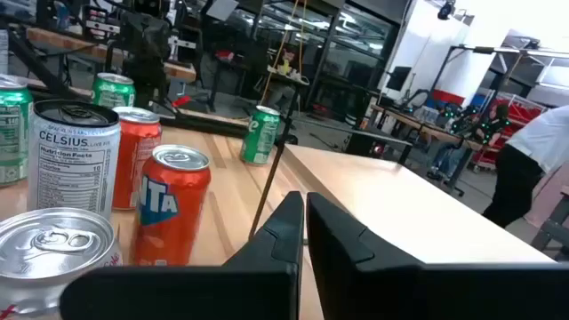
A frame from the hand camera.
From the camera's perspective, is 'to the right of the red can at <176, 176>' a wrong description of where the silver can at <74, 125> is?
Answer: yes
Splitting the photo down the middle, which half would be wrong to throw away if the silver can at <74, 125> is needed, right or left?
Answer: left
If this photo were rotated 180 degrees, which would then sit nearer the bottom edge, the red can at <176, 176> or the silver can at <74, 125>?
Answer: the silver can
